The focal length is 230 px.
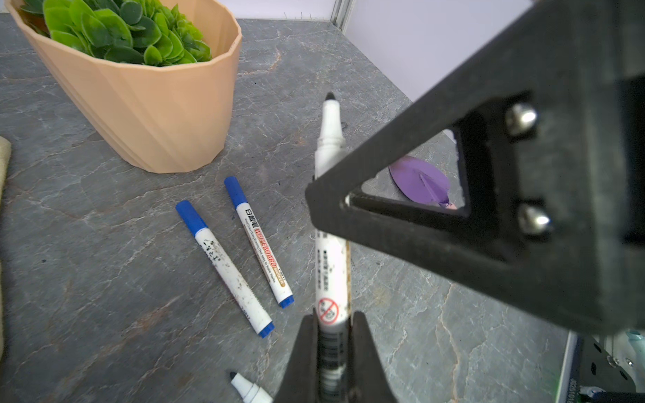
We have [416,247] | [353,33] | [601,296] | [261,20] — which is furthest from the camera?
[353,33]

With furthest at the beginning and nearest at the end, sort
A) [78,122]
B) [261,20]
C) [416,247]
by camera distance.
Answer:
1. [261,20]
2. [78,122]
3. [416,247]

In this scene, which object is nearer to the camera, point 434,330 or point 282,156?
point 434,330

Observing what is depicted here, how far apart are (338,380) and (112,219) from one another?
23.7 centimetres

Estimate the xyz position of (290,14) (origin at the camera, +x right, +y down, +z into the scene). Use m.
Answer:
(-0.074, -0.410, 0.540)

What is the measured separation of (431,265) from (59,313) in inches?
9.65

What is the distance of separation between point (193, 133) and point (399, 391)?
277mm

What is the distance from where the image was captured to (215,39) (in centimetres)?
22.3

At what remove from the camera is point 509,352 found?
26.1cm

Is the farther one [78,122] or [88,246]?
[78,122]

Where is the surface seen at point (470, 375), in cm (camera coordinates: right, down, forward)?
(14.8, 16.2, 23.4)

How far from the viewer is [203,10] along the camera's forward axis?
21.7cm

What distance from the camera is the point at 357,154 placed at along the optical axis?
7.3 cm

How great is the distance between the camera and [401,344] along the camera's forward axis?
229 mm

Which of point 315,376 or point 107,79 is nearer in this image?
point 315,376

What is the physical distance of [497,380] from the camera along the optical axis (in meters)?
0.239

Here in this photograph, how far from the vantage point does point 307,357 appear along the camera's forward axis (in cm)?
6.8

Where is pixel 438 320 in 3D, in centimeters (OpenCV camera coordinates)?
(12.6, 12.0, 25.4)

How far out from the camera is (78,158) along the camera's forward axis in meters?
0.227

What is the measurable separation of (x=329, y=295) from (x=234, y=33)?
220mm

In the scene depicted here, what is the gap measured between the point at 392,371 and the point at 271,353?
110mm

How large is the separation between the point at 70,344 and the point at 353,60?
561 mm

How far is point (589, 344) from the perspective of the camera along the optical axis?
29.3cm
